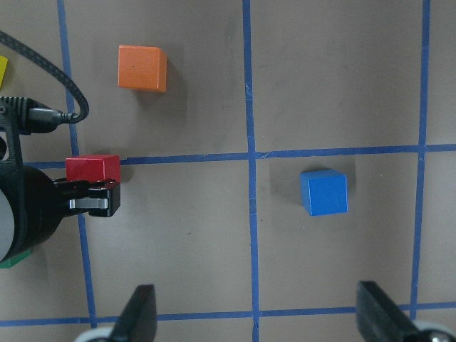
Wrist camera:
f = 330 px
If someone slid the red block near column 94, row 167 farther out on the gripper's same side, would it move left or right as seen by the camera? left
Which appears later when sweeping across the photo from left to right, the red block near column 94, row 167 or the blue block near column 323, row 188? the blue block
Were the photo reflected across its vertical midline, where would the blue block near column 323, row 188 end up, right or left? left
